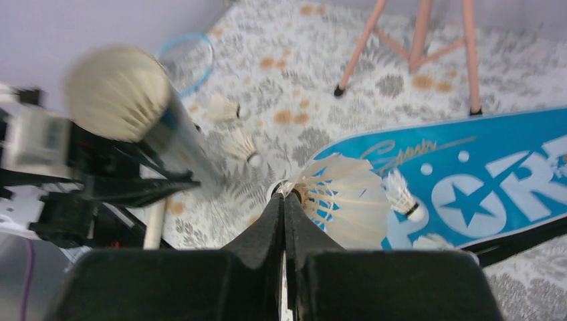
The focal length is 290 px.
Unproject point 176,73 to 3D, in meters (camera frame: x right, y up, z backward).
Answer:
(-0.295, 0.244, -0.776)

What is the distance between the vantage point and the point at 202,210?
21.97 inches

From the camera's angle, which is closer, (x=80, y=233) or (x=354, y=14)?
(x=80, y=233)

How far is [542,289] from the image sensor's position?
0.376m

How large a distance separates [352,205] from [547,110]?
1.678 feet

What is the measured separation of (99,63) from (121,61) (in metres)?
0.013

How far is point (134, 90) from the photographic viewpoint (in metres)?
0.189

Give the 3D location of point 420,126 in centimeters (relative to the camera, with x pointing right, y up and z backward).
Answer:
(24.5, 6.9, -52.6)

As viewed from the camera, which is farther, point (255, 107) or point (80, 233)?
point (255, 107)

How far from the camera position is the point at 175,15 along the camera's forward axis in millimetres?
830

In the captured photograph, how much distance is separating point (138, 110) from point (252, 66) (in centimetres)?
56.6

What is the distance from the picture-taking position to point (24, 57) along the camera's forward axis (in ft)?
1.972

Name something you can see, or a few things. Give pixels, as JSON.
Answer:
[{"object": "white shuttlecock", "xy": [337, 194]}]

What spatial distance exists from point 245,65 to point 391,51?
0.345m

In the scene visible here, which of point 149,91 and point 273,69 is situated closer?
point 149,91

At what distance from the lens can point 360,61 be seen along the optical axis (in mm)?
638

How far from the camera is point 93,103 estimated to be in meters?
0.183

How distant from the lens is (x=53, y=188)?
464 millimetres
